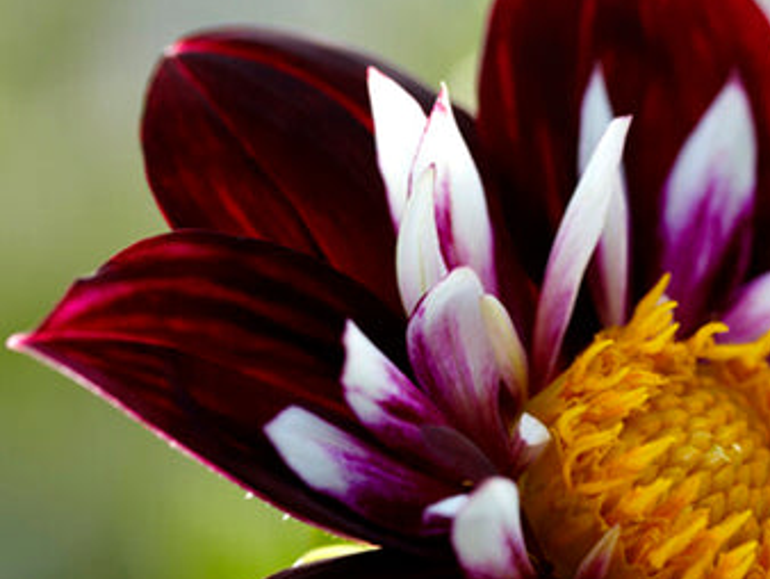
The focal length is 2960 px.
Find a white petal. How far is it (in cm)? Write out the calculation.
Location: (577, 247)
Edge pixels: (538, 384), (618, 117)
Span in the image = √((618 − 538)² + (384 − 117)²) = 279 px
Actual span ≈ 1.9 cm
Distance = focal length × actual span ÷ span in the image = 2960 × 1.9 ÷ 279 = 20.2 cm
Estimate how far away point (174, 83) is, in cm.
20.7
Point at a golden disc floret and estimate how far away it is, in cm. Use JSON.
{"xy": [684, 477], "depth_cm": 21.6}
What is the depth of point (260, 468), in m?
0.19
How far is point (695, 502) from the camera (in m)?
0.22
